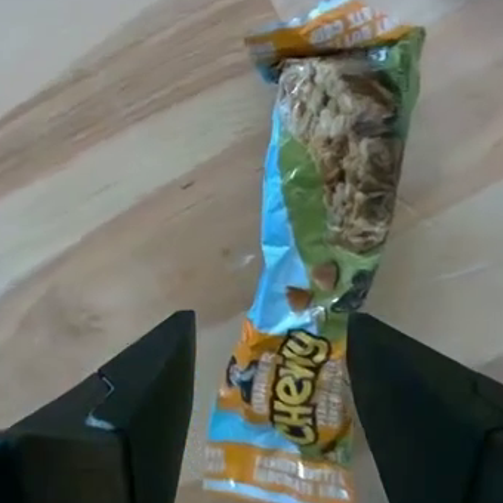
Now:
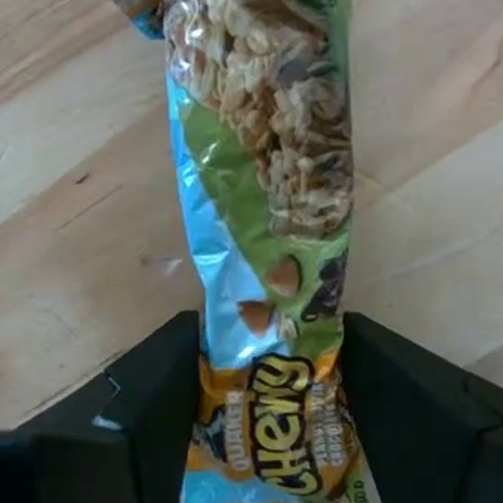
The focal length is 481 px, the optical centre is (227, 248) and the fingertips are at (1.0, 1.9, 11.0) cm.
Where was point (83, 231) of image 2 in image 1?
[181, 225]
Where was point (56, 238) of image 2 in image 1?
[159, 229]
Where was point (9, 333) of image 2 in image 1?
[111, 299]
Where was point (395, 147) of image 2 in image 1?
[432, 184]
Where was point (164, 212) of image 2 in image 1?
[246, 219]
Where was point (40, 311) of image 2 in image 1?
[137, 284]
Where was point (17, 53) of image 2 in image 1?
[151, 88]
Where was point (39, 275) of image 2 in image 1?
[140, 256]
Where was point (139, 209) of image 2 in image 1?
[227, 213]
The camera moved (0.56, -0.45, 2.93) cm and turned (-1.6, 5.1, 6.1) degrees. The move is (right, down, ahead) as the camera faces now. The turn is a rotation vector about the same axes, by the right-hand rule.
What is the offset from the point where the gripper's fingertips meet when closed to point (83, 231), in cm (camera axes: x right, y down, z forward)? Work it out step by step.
Match in image 1: (181, 225)
Lens distortion: small
Without the rotation = (181, 225) rotated by (1.6, -5.1, -6.1) degrees = (134, 219)
Disparity in x = 134 - 83 = 51 px
Pixels from centre = 134 - 227 = -93 px
Depth = (focal length · move right - pixels from centre · move ahead) / disparity = (481 · 0.56 - (-93) · 2.93) / 51 = (269.36 - (-272.49)) / 51 = 541.85 / 51 = 10.6 cm
Right of the camera = (x - centre x) · depth / focal length = (83 - 227) · 10.6 / 481 = -3.2 cm
Down from the camera = (y - centre y) · depth / focal length = (231 - 248) · 10.6 / 481 = -0.4 cm
Offset = (right, down, depth) - fingertips = (-3.2, -0.4, 10.6) - (1.0, 1.9, 11.0) = (-4.2, -2.3, -0.4) cm
Between the fingers? no
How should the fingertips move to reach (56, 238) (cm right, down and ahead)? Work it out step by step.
Match in image 1: (159, 229)
Lens distortion: small
Without the rotation = (159, 229) rotated by (1.6, -5.1, -6.1) degrees = (112, 225)
Disparity in x = 112 - 56 = 56 px
Pixels from centre = 112 - 227 = -115 px
Depth = (focal length · move right - pixels from centre · move ahead) / disparity = (481 · 0.56 - (-115) · 2.93) / 56 = (269.36 - (-336.95)) / 56 = 606.31 / 56 = 10.8 cm
Right of the camera = (x - centre x) · depth / focal length = (56 - 227) · 10.8 / 481 = -3.8 cm
Down from the camera = (y - centre y) · depth / focal length = (238 - 248) · 10.8 / 481 = -0.2 cm
Offset = (right, down, depth) - fingertips = (-3.8, -0.2, 10.8) - (1.0, 1.9, 11.0) = (-4.8, -2.1, -0.2) cm
Between the fingers? no
